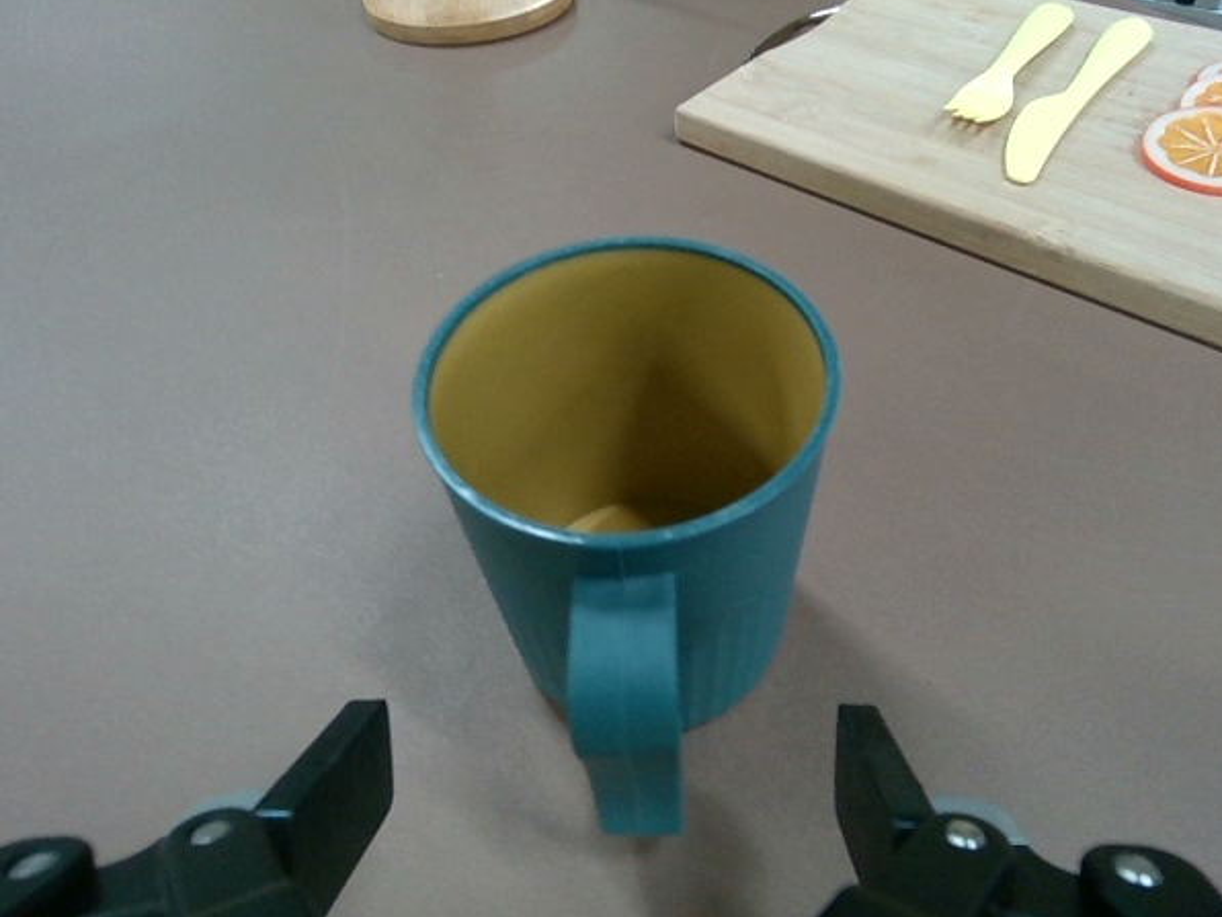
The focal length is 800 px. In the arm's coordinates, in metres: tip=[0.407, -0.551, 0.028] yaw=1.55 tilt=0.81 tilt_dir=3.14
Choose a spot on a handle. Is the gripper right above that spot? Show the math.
Handle: pixel (626, 698)
Where the gripper would land: (612, 752)
Offset right in the picture ≈ 0.006 m
Offset up in the picture ≈ -0.007 m (measured parallel to the ground, though from here the point appears above the landing spot)
Picture right, in the arm's axes = (cos(yaw), sin(yaw)) = (cos(1.55), sin(1.55)) = (0.021, 1.000)
Picture up, in the arm's axes = (-sin(yaw), cos(yaw)) = (-1.000, 0.021)
Move = offset right · picture right + offset up · picture up = 0.006 · (0.021, 1.000) + (-0.007) · (-1.000, 0.021) = (0.007, 0.006) m
Goal = tip + move = (0.407, -0.551) + (0.007, 0.006) = (0.414, -0.545) m
Distance to move = √(0.007² + 0.006²) = 0.009 m
Lined up (within 0.02 m)? 0.009 < 0.02, so yes
